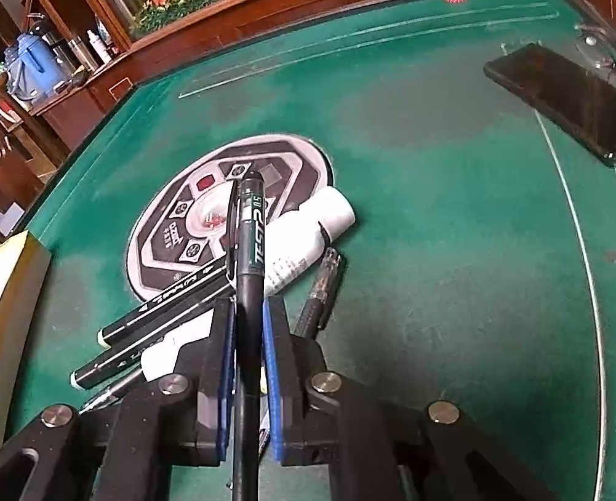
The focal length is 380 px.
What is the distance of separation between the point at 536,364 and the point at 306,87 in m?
0.353

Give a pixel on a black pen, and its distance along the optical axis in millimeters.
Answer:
(249, 306), 121 millimeters

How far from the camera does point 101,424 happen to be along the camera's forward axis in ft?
0.219

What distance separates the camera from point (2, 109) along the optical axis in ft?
5.018

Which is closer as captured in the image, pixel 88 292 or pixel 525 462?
pixel 525 462

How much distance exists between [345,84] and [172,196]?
21.3cm

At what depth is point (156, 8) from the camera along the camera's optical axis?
46.25 inches

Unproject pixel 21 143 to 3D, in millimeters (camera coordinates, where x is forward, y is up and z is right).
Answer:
(1773, 632, -1751)

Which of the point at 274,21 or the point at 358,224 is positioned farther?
the point at 274,21

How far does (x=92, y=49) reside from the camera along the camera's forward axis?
1288 millimetres

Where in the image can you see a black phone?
(571, 103)

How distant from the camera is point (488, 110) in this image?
0.264 metres

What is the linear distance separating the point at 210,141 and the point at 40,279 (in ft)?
0.817

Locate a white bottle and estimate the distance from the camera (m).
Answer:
[300, 245], 0.217 m

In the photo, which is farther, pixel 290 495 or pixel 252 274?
pixel 290 495

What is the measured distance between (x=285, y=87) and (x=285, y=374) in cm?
39.4

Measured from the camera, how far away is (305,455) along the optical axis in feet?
0.230

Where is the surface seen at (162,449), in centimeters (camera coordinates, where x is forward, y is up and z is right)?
(6.2, -3.9, -2.6)

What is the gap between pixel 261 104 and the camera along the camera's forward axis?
40.5cm

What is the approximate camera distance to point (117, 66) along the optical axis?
1.311 m
